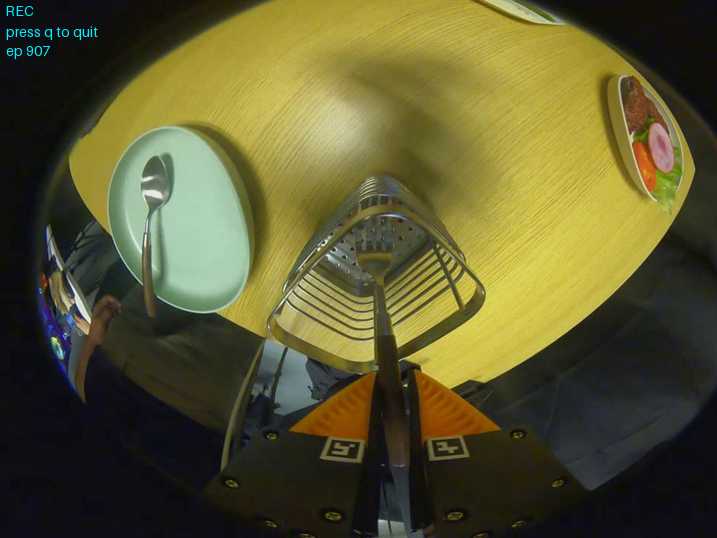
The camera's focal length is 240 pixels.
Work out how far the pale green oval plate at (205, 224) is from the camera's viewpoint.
19 centimeters
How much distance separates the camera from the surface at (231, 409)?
28 centimeters
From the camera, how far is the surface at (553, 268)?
19 centimeters
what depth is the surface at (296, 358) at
125 centimeters
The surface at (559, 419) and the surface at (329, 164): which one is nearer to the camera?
the surface at (329, 164)
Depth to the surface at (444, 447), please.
6 centimeters
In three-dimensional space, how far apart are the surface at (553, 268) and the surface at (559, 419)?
53 centimeters
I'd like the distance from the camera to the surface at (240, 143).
15 centimeters
